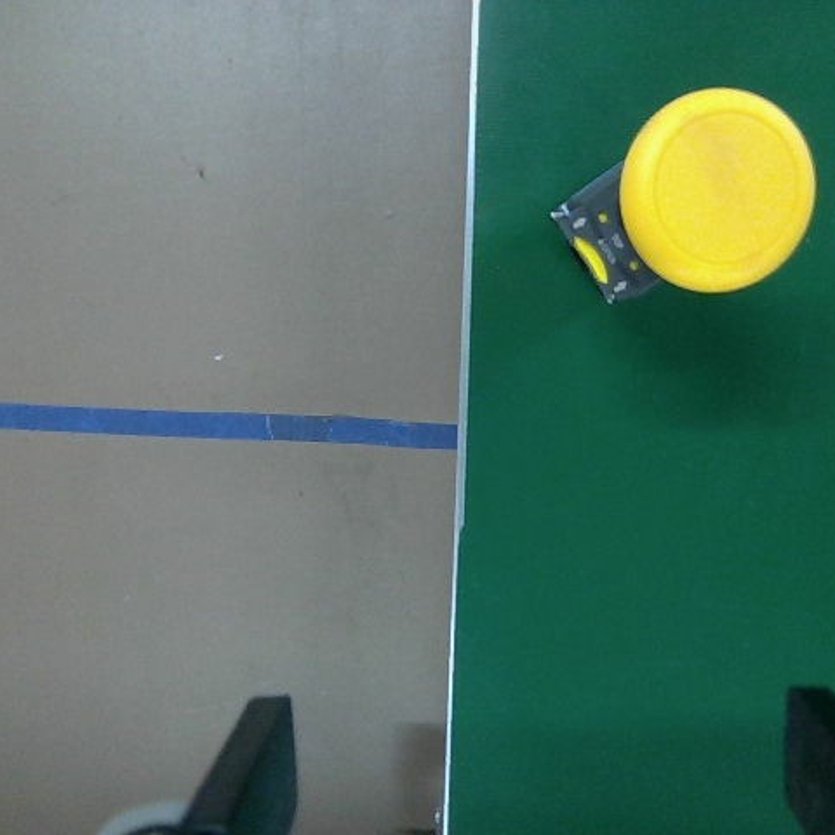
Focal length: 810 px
Relative move from jaws to the yellow button at (717,199) in meters?
Answer:
Right 0.036 m / up 0.100 m / forward 0.011 m
